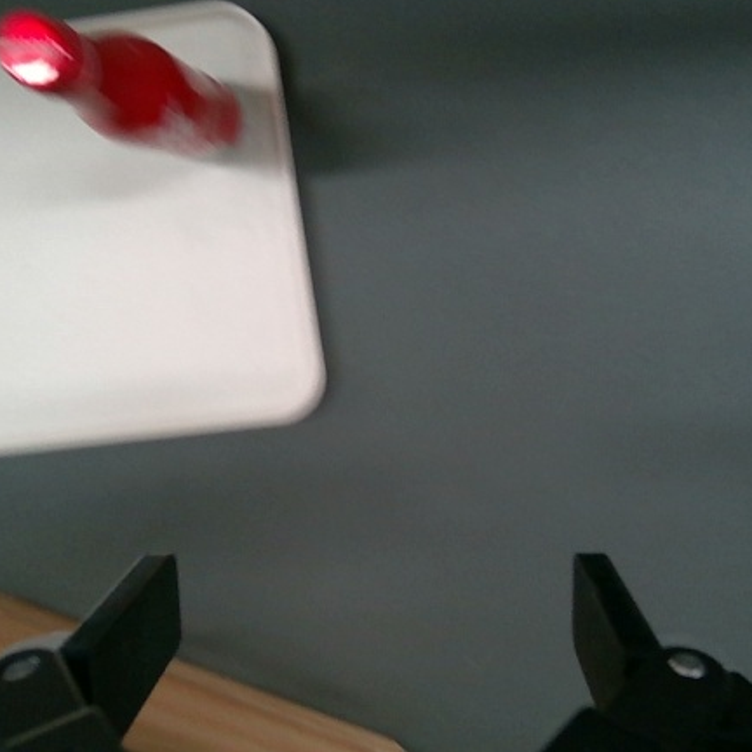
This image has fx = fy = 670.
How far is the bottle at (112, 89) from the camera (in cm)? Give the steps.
Actual span: about 4.4 cm
Edge pixels: (94, 125), (139, 36)
Span in the image = sqrt((139 - 94)^2 + (125 - 36)^2) = 100 px
Distance = focal length * actual span / span in the image = 670 * 4.4 / 100 = 29.5 cm
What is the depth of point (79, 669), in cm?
10.4
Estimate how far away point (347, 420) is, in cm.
46.0
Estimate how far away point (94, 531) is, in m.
0.48
